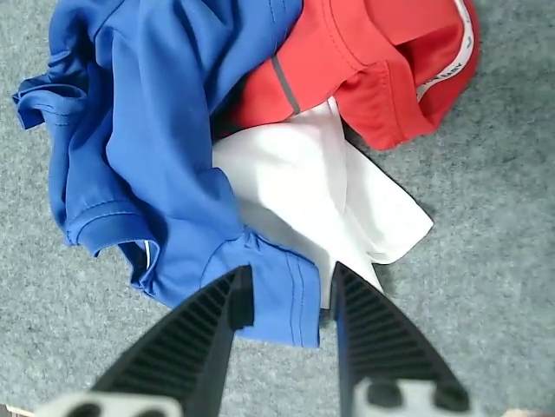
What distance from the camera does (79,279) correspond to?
33.2cm

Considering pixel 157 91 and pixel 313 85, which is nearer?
pixel 157 91

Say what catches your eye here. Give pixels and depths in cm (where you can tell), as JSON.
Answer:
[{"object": "red shirt", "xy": [374, 70], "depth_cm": 21.4}, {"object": "white shirt", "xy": [320, 192], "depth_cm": 20.6}, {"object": "blue shirt", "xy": [146, 147]}]

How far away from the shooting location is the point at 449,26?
0.19m

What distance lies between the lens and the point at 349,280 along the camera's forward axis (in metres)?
0.12

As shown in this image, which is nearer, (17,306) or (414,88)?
(414,88)

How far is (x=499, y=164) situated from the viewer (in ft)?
0.76

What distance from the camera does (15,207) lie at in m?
0.34

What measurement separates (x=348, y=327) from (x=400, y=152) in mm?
172

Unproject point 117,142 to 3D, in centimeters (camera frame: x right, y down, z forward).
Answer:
(-9.0, -3.8, 22.4)

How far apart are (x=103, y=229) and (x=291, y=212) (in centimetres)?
10.9

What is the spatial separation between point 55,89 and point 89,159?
0.06m

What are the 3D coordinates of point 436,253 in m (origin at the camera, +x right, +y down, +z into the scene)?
(0.101, 0.027, 0.246)

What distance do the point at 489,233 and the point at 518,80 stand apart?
0.09m

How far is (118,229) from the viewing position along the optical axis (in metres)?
0.23

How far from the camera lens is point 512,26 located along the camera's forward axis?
221mm

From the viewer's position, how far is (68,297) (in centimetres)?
33.7

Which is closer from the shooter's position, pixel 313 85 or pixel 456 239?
pixel 313 85
